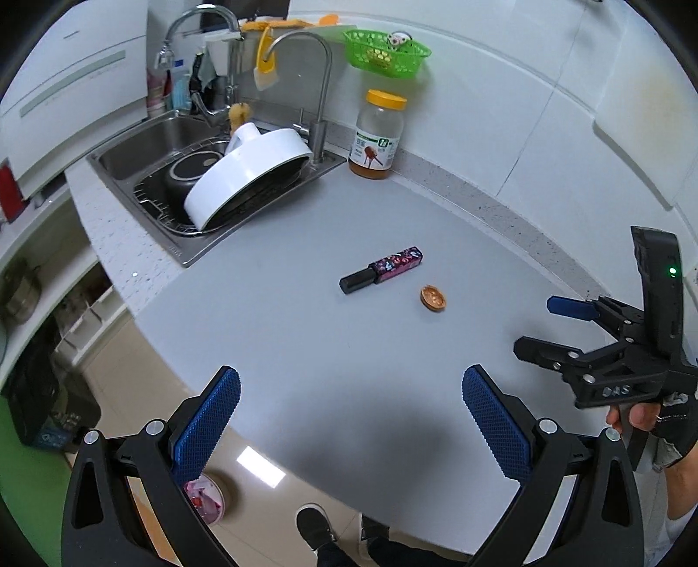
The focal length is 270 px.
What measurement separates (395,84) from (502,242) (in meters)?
0.387

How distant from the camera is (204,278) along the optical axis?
11.88 inches

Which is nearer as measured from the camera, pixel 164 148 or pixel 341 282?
pixel 341 282

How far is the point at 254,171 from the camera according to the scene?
0.977 ft

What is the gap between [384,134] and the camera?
0.417m

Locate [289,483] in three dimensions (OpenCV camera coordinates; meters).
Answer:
(-0.233, 0.712, 0.808)

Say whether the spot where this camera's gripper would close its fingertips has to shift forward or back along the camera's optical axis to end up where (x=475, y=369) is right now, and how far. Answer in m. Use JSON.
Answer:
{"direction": "back", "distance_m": 0.030}

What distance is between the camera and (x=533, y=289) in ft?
1.374

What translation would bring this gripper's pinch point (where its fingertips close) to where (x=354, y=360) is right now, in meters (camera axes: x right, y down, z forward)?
(0.003, 0.036, 0.152)

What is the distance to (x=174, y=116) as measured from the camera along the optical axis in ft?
2.066

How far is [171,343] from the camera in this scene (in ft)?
0.807

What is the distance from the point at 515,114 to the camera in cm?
32.8

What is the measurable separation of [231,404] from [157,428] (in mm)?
38

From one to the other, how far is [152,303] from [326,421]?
250 millimetres

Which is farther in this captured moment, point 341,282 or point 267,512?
point 267,512

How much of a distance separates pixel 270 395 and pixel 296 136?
1.151ft

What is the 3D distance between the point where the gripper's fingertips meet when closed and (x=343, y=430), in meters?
0.145

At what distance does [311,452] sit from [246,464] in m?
0.859

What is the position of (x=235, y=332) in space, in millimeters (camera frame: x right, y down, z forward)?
(-127, 41, 273)

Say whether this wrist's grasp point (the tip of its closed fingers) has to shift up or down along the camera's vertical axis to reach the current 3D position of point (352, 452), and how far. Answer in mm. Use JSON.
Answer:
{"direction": "down", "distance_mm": 117}

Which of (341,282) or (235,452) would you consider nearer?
(341,282)

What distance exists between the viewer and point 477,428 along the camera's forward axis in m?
0.258

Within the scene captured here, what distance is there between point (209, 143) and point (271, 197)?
0.327 meters

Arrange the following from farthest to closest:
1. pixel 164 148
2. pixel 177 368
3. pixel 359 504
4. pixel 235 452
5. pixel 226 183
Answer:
pixel 235 452
pixel 164 148
pixel 226 183
pixel 177 368
pixel 359 504

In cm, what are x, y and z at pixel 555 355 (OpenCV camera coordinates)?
(13.5, 4.0, 13.7)

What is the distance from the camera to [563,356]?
132 mm

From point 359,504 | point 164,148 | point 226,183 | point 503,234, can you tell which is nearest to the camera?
point 359,504
